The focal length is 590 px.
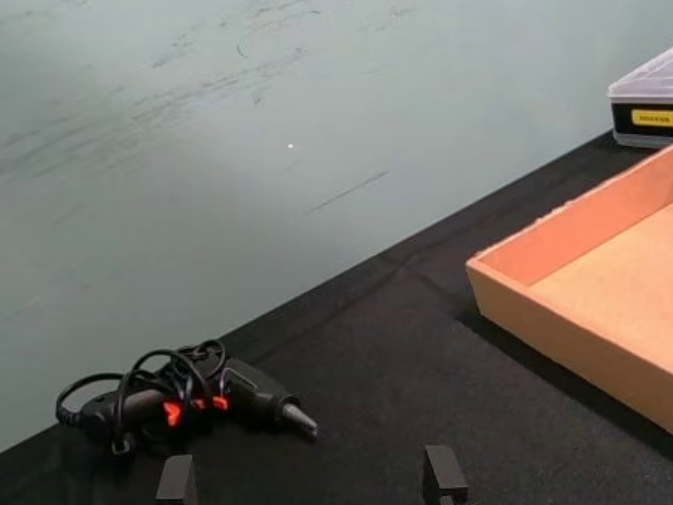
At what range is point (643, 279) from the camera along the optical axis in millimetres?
356

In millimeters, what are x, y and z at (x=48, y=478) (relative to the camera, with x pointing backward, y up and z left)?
(-368, -147, 187)

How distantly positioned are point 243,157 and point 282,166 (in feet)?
0.166

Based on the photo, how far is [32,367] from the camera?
68.1cm

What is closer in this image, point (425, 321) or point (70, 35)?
point (425, 321)

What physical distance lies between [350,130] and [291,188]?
0.344 ft

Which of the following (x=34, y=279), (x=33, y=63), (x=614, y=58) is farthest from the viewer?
(x=614, y=58)

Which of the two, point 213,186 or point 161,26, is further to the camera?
point 213,186

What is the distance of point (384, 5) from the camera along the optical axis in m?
0.706

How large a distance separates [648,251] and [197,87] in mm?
483

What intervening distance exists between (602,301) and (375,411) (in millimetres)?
145

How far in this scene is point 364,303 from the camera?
434 mm

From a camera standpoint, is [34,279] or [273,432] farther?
[34,279]

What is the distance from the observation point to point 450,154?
2.654ft

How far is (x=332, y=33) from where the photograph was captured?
0.693 m

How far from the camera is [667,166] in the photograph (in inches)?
16.01

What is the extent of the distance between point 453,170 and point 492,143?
6.8cm

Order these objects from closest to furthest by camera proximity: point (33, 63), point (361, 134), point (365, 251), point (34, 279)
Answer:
point (33, 63), point (34, 279), point (361, 134), point (365, 251)

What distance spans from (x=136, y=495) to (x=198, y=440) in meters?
0.047

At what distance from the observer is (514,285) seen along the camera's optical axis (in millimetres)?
328

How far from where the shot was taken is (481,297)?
36.7cm

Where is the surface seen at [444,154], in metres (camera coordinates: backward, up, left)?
(-0.806, 0.133, -0.144)

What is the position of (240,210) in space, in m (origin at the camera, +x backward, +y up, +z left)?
(-0.718, 0.052, 0.119)
